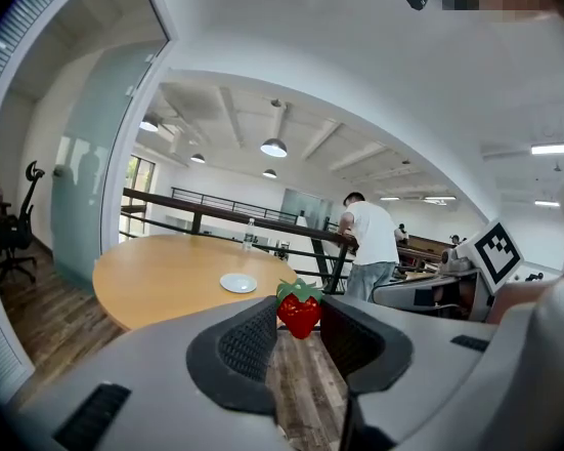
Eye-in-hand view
Q1. Using depth, how far is pixel x=267, y=168 from the strawberry near x=298, y=316? Report lengths in m.
A1. Around 7.08 m, point to point.

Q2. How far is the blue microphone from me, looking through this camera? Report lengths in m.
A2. No blue microphone in view, so I can't say.

